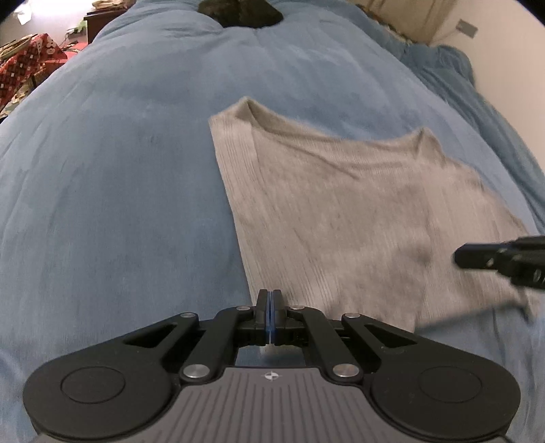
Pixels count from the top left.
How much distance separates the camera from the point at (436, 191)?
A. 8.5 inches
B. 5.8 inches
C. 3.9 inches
A
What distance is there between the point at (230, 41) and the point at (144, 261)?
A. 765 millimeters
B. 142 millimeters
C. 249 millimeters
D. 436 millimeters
D
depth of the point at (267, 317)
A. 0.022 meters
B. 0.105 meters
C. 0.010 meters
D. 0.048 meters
B
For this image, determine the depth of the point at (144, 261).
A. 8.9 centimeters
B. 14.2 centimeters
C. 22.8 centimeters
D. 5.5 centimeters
B
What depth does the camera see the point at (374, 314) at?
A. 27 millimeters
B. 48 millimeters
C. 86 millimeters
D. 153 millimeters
D
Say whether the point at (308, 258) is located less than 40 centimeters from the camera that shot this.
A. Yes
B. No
A
